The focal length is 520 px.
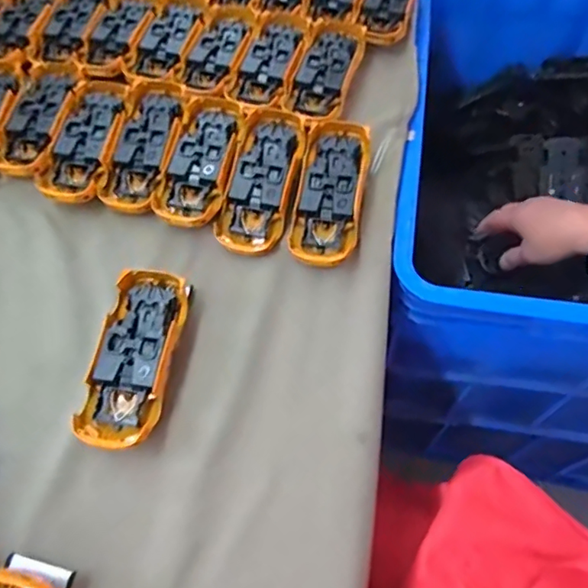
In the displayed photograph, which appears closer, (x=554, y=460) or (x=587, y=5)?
(x=587, y=5)

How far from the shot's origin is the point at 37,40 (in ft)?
1.74

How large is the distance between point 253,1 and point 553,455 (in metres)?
0.92

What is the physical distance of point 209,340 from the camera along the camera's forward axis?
1.303ft

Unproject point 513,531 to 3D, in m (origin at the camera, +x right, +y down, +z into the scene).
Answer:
(0.187, 0.202, 0.441)

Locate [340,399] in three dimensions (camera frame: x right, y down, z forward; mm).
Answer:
(33, 75, 368)

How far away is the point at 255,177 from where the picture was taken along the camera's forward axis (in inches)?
17.18

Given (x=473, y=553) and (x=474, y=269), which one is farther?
(x=474, y=269)

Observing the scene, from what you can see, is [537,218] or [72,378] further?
[537,218]

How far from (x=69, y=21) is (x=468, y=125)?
49.4cm

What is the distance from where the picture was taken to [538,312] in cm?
42.3

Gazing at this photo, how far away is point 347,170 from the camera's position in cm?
43.3

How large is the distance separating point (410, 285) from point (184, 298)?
18.2 cm

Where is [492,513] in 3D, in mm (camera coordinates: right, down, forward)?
(171, 189, 447)

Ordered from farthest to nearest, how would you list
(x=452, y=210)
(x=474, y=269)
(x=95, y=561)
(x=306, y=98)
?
(x=452, y=210)
(x=474, y=269)
(x=306, y=98)
(x=95, y=561)

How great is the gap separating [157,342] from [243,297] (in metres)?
0.08

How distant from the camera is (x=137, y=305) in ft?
1.27

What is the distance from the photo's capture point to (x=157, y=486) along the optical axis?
343 mm

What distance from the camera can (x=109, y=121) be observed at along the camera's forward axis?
1.559 feet

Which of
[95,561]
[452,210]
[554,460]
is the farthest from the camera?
[554,460]

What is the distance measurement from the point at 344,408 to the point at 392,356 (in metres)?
0.21

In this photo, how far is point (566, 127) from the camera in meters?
0.67

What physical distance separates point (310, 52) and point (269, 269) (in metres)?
0.23
